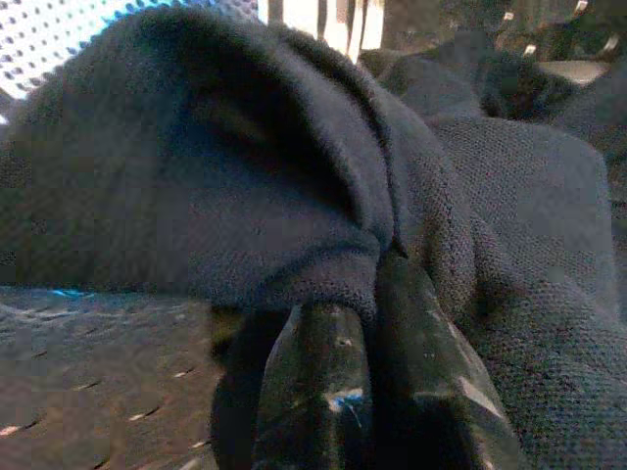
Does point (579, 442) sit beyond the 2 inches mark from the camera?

Yes

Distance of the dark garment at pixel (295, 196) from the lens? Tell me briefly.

I'd estimate 2.8 inches.

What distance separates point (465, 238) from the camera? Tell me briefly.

I'd estimate 3.7 inches.

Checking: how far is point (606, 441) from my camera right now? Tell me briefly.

The camera is 2.5 inches from point (606, 441).

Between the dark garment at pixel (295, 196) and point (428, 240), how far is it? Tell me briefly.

About 1.5 inches apart.

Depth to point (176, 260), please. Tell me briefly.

2.5 inches from the camera.

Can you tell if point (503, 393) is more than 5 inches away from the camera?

No

